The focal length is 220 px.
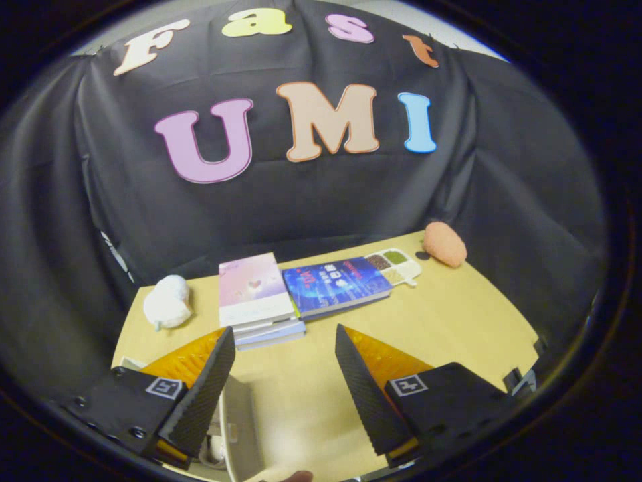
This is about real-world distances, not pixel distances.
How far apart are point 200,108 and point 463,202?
4.013 ft

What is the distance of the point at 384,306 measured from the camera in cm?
52.7

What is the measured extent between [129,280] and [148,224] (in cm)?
33.6

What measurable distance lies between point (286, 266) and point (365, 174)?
0.46 metres

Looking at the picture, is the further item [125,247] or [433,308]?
[125,247]

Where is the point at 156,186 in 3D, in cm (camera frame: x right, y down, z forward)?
(-53.1, -21.8, 55.5)

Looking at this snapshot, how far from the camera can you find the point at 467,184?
90.0cm

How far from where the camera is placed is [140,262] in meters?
0.66

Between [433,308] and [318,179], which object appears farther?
[318,179]

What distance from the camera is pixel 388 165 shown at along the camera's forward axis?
2.482ft

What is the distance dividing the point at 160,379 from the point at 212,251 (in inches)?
30.40

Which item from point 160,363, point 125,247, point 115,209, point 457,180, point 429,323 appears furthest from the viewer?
point 457,180

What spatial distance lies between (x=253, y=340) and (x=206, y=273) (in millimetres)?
497

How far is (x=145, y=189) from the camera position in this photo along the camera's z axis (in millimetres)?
543

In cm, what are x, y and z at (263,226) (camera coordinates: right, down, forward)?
(-20.1, -6.0, 75.6)

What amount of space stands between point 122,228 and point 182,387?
2.843ft

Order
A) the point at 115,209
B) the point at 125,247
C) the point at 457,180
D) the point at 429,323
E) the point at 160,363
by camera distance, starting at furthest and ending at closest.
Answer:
the point at 457,180 → the point at 125,247 → the point at 115,209 → the point at 429,323 → the point at 160,363

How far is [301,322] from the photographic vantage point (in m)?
0.45

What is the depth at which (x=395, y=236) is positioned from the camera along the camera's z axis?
92.3cm

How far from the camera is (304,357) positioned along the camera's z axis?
399 mm

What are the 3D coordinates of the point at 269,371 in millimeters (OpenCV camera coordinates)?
(-96, 303, 363)

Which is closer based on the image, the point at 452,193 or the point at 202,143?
the point at 202,143

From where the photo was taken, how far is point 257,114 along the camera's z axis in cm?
53.8
